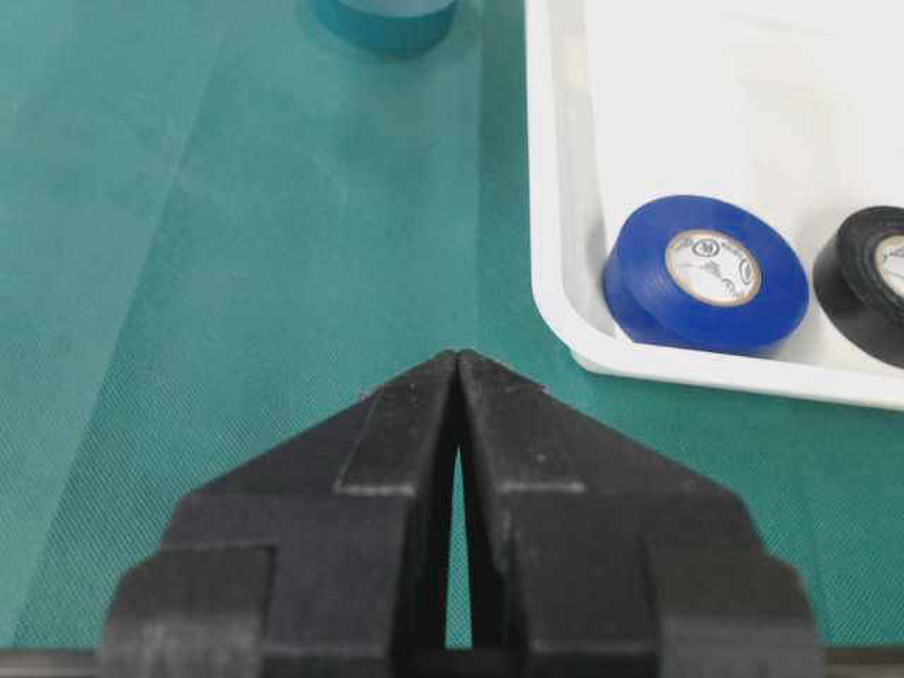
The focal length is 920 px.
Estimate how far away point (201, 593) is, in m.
0.067
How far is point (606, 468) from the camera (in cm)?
8.8
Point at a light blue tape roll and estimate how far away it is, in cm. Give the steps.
Location: (383, 21)
Edges: (328, 28), (449, 28)
Apparent size = 449 - 328 = 121 px
Actual size ~ 5.8 cm
Depth = focal length * actual size / apparent size = 920 * 5.8 / 121 = 44.1 cm
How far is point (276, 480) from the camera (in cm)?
8.5
